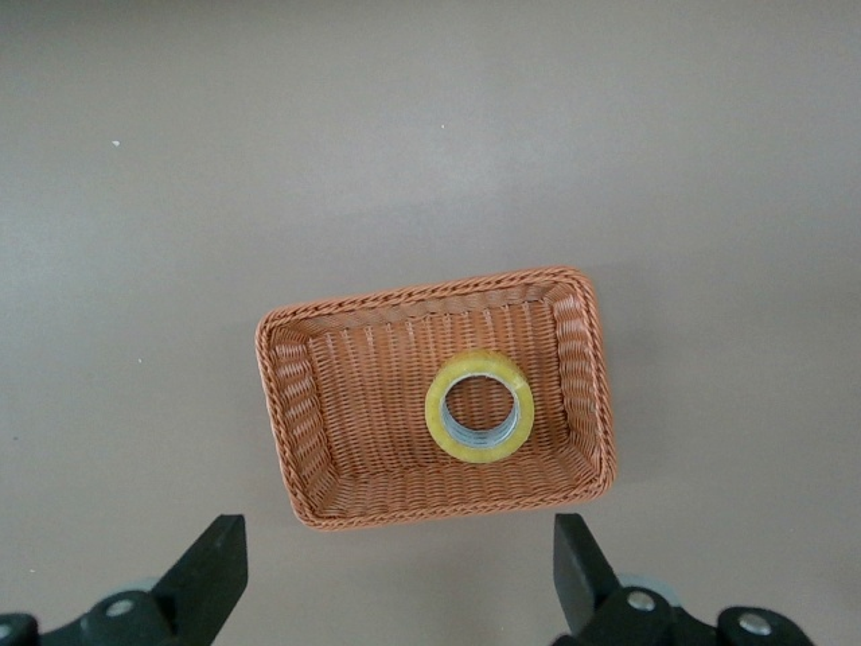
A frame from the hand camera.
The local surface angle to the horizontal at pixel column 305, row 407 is 65 deg.
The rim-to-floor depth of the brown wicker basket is 5.7 cm.
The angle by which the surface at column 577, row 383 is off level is 64 deg.
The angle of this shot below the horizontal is 81 deg.
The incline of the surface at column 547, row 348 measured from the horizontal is 2 deg.
